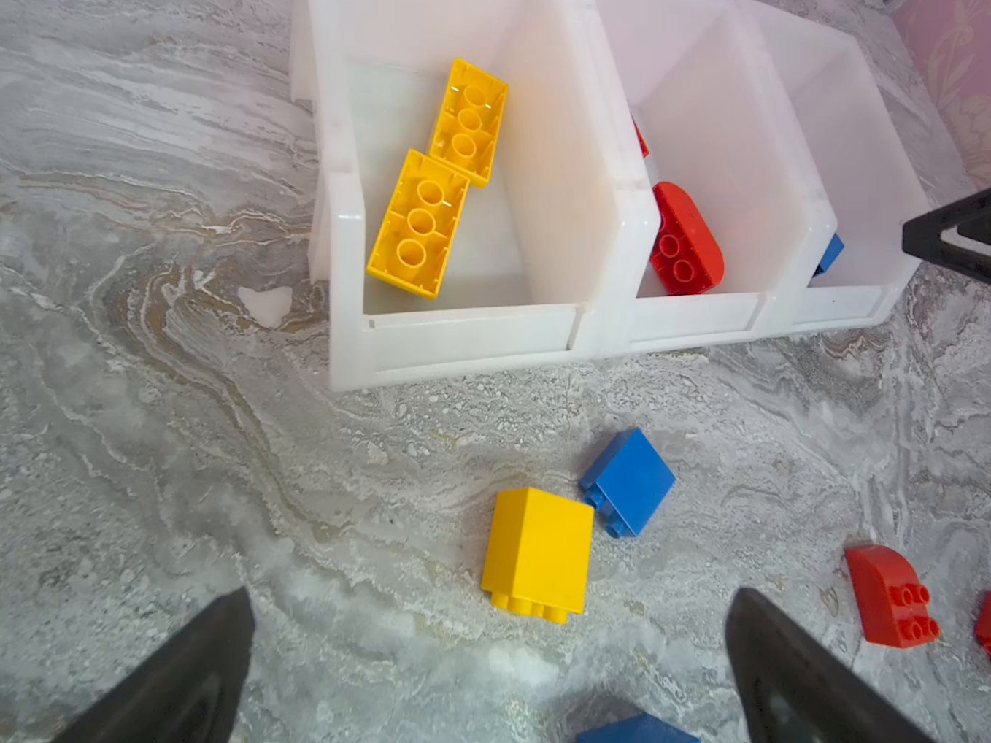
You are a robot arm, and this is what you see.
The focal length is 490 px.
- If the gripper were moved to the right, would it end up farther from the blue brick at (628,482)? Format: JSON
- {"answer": false}
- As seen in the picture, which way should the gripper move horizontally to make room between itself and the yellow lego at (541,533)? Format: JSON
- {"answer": "left"}
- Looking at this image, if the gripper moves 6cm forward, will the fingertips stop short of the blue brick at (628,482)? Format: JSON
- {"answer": true}
